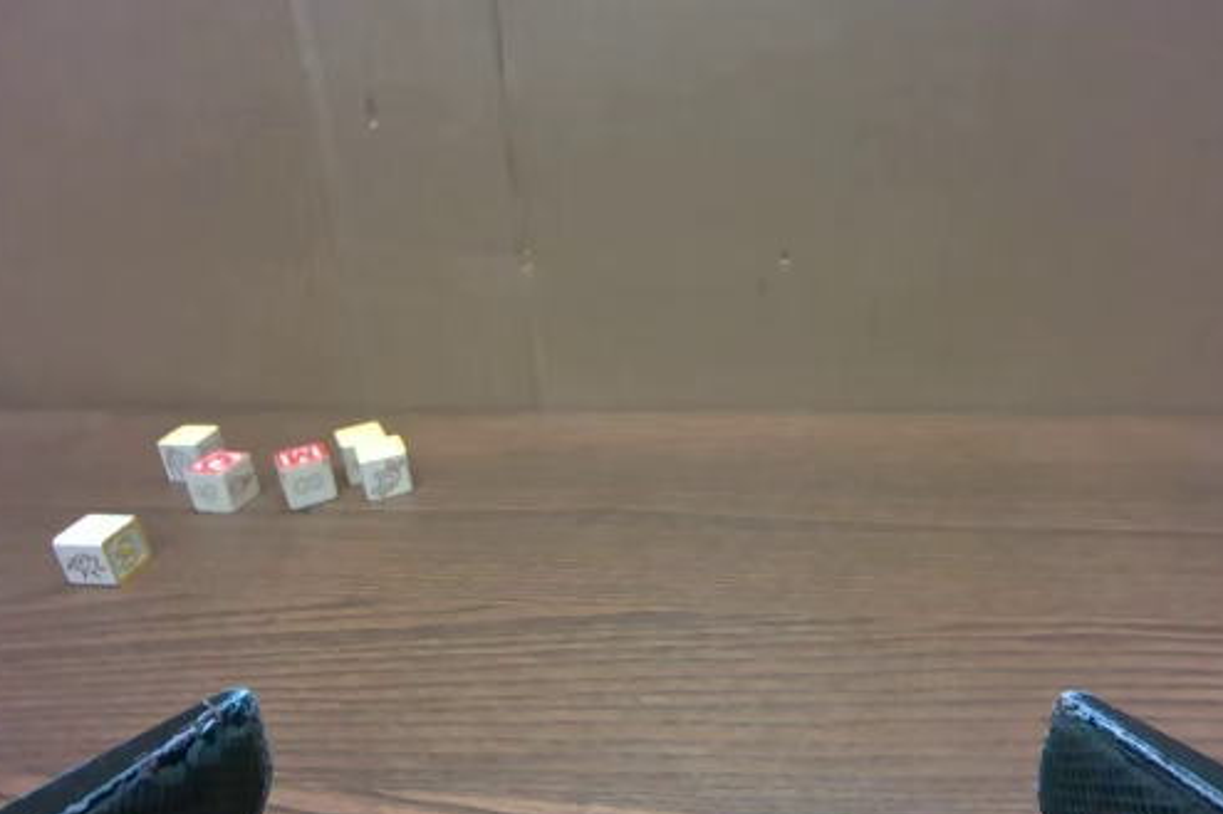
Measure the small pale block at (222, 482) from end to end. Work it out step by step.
Real size ≈ 4.0 cm
Edge pixels: (212, 452), (232, 511)
Apparent size = √((232 − 212)² + (511 − 452)²) = 62 px
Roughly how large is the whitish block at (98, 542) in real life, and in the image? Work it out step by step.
Real size ≈ 4.1 cm
Edge pixels: (85, 518), (120, 581)
Apparent size = √((120 − 85)² + (581 − 518)²) = 72 px
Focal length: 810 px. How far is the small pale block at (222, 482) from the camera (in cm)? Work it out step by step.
Depth = focal length × real size ÷ apparent size = 810 × 4.0 ÷ 62 = 52.3 cm
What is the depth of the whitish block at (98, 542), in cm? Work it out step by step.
Depth = focal length × real size ÷ apparent size = 810 × 4.1 ÷ 72 = 46.1 cm
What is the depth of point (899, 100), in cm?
52.4
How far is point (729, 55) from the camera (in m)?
0.525
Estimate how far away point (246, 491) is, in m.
0.532
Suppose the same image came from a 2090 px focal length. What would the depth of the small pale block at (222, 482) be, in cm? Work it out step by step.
Depth = focal length × real size ÷ apparent size = 2090 × 4.0 ÷ 62 = 134.8 cm
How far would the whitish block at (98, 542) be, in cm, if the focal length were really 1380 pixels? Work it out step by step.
Depth = focal length × real size ÷ apparent size = 1380 × 4.1 ÷ 72 = 78.6 cm
